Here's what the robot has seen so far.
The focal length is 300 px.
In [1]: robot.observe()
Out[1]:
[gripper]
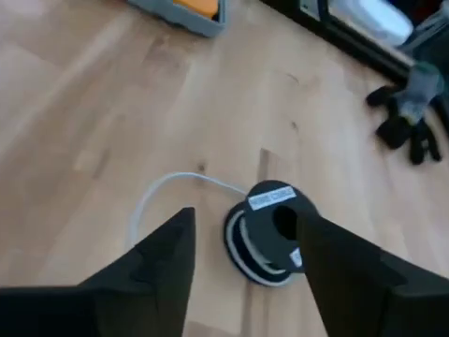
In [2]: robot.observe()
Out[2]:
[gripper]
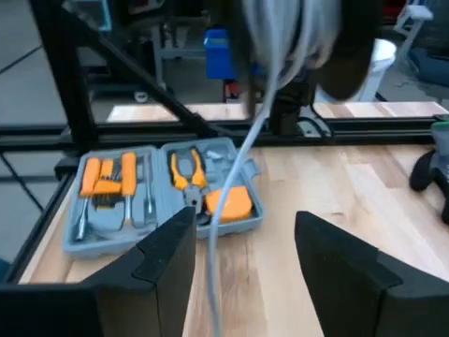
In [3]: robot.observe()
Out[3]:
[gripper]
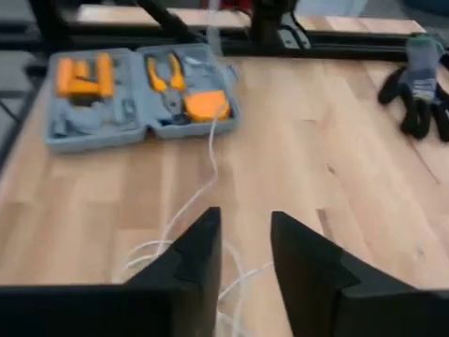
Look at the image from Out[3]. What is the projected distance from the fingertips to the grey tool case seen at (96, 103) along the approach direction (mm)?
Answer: about 316 mm
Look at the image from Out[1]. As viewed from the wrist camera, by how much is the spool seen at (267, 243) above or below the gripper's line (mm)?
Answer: down: 51 mm
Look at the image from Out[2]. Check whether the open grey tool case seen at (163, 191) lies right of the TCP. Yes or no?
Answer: no
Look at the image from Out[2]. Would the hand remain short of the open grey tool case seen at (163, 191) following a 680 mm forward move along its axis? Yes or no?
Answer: no
